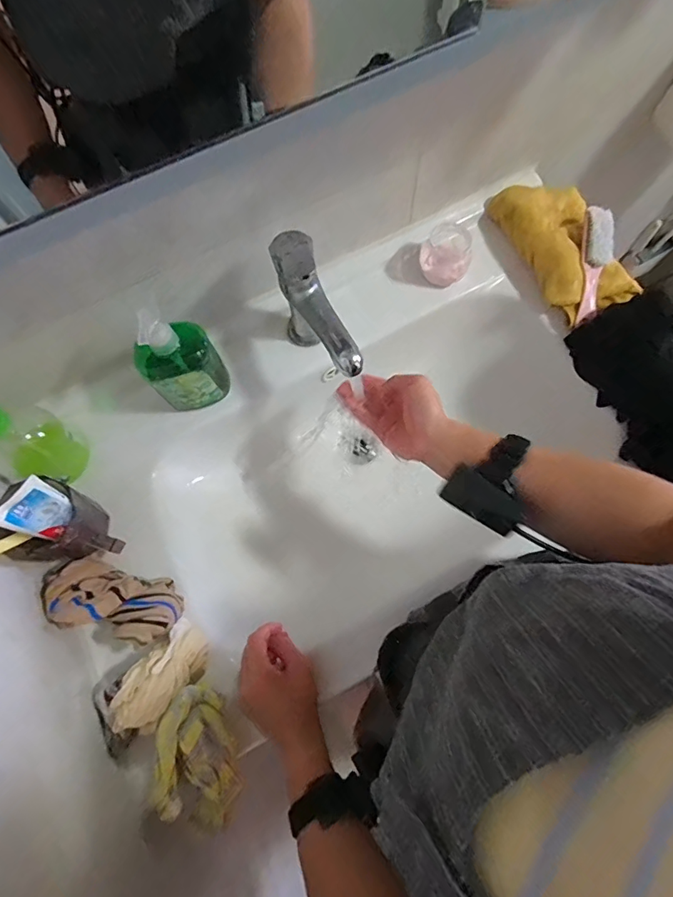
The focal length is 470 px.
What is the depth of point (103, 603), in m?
0.473
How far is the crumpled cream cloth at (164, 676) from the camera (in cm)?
48.5
